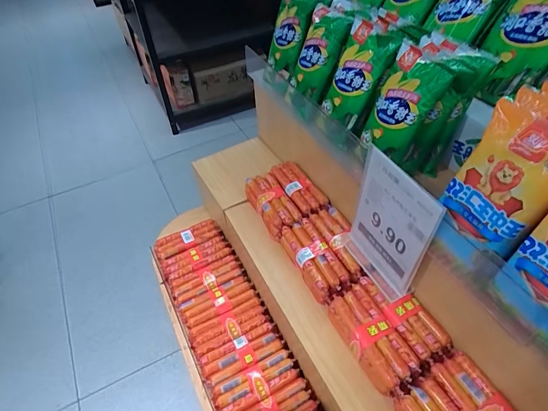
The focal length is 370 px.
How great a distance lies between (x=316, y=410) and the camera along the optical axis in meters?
0.675

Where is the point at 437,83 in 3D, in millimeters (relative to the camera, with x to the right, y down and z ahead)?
(223, -165, 500)

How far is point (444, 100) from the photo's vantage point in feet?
1.762

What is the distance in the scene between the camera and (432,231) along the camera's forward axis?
490mm

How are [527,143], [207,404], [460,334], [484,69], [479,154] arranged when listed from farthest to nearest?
[207,404]
[460,334]
[484,69]
[479,154]
[527,143]

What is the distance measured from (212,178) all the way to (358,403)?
610 mm

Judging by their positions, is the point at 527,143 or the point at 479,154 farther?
the point at 479,154

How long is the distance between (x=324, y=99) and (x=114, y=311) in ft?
5.443

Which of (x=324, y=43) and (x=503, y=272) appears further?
(x=324, y=43)

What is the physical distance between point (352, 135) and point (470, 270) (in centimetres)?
29.7

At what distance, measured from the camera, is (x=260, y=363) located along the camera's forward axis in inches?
28.92

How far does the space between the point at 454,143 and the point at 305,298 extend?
0.386m

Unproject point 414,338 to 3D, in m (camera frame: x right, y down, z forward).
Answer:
(0.219, 0.209, 0.576)

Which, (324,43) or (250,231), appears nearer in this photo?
(324,43)

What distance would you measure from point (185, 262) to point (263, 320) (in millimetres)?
255

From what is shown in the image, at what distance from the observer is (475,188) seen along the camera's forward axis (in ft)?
1.483

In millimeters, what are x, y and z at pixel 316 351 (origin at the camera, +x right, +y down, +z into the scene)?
(76, 258, 650)

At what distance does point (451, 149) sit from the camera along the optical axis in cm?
61.2

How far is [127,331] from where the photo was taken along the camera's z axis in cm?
174.6

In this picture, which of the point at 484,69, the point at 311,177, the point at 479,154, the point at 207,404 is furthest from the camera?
the point at 311,177

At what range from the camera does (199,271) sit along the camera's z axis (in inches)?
35.19

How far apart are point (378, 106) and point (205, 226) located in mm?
586

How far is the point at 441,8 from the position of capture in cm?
63.8
